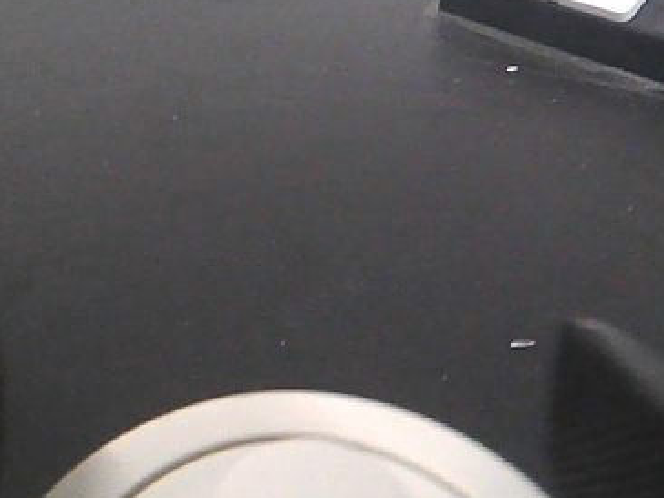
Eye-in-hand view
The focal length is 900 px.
camera to the spot at x=79, y=269 distance pls
Round it. Tell me briefly. Answer: 30 centimeters or so.
distance the spot at x=223, y=325 and the spot at x=236, y=405
Round it. Tell me briefly. Answer: Roughly 15 centimeters.
How far is the spot at x=223, y=325 from where the picture was taken? Round it. Tell me briefly. Answer: Roughly 28 centimeters.
So how far away from us is the spot at x=236, y=405 in this picture? Round it. Tell me briefly. Answer: About 14 centimeters from the camera.
